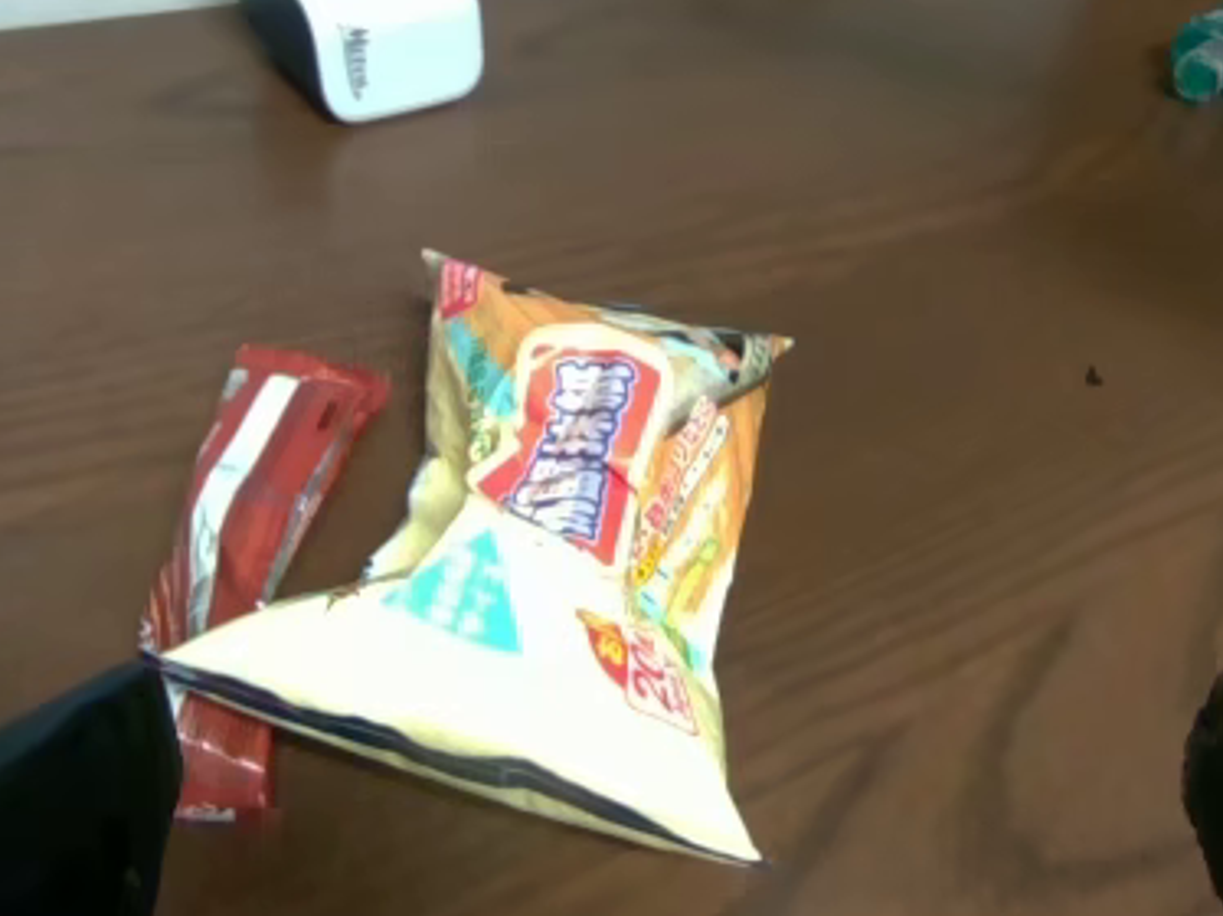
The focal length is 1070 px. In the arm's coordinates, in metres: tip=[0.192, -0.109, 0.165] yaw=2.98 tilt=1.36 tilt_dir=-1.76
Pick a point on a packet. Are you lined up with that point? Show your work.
Packet: at (505, 665)
Spot straight below the gripper: below the picture
Error right in the picture ≈ -0.020 m
Error up in the picture ≈ 0.086 m
Picture right, in the arm's axes = (cos(yaw), sin(yaw)) = (cos(2.98), sin(2.98)) = (-0.987, 0.161)
Picture up, in the arm's axes = (-sin(yaw), cos(yaw)) = (-0.161, -0.987)
Move = error right × picture right + error up × picture up = -0.020 × (-0.987, 0.161) + 0.086 × (-0.161, -0.987) = (0.006, -0.088) m
Target = tip + move = (0.192, -0.109) + (0.006, -0.088) = (0.198, -0.197) m
Distance to move = √(0.006² + (-0.088)²) = 0.088 m
Lined up (within 0.02 m)? 0.088 ≥ 0.02, so no
